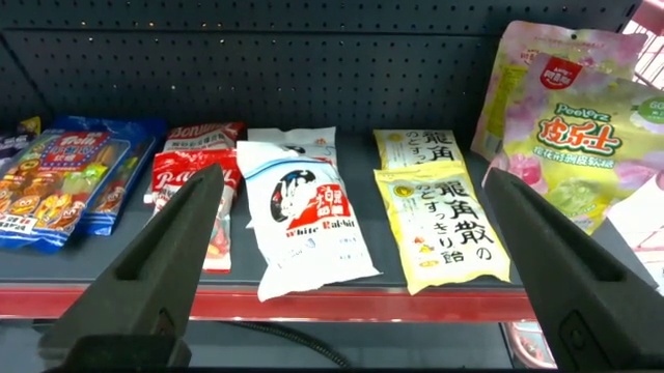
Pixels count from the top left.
Prompt: If a spotlight crossed the photo starting at the right edge, would it light the green-pink bag at (571, 123) after or before lighting the centre?
Response: before

Prompt: Which side of the green-pink bag at (571, 123) would you tap to send it away from the middle of the picture, right or left?
Response: left

